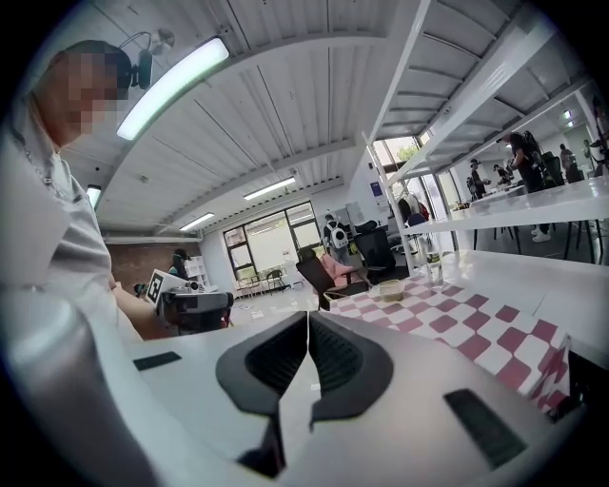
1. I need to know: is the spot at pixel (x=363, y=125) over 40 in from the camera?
Yes.
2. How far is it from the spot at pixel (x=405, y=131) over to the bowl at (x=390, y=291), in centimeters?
About 133.9 cm.
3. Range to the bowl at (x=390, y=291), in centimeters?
Somewhere near 59.1 cm.
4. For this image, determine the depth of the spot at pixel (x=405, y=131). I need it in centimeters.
Roughly 93.0 cm.
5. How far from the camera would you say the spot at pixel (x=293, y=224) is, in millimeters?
The camera is 4191 mm from the spot at pixel (x=293, y=224).
